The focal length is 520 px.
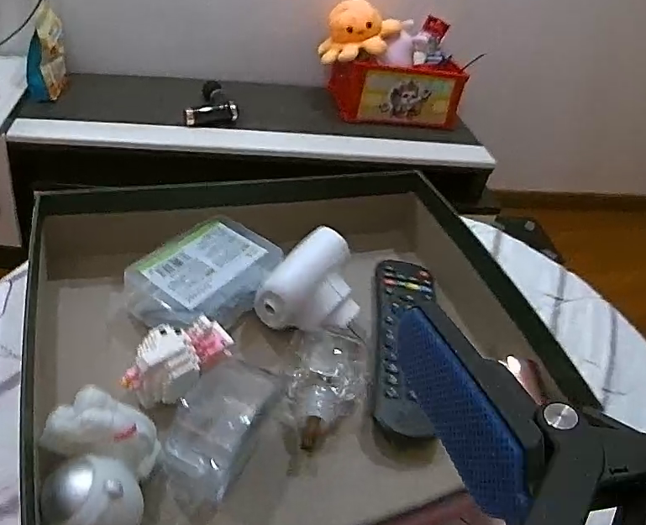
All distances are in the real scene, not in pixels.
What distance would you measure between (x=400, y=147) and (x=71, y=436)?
3.647 feet

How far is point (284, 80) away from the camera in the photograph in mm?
1374

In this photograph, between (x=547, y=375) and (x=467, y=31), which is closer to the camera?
(x=547, y=375)

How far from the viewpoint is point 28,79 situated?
40.29 inches

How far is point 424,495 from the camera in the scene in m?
0.257

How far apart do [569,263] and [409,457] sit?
1653 mm

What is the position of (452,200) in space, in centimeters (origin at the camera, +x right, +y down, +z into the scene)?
(33.5, -14.4, 129.6)

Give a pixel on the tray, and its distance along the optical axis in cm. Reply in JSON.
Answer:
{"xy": [234, 193], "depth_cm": 33.9}

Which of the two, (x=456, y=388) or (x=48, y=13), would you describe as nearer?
(x=456, y=388)

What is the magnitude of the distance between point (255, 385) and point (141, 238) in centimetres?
14.8

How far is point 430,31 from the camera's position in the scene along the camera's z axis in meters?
1.332

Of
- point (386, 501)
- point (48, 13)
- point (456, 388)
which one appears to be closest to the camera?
point (456, 388)

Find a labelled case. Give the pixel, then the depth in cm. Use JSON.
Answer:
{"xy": [201, 269], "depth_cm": 30.0}

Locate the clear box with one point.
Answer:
[217, 433]

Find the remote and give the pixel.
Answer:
(391,344)

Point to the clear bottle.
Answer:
(327, 382)

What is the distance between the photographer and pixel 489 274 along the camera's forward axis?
33.2 cm

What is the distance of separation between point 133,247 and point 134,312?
0.182 ft

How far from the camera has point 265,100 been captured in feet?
4.167

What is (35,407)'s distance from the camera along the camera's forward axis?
0.681 ft

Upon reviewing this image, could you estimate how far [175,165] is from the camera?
1.073 meters

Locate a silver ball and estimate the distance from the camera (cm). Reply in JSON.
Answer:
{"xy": [91, 500], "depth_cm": 17.4}

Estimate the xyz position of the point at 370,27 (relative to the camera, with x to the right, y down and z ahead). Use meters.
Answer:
(0.136, -0.548, 1.152)
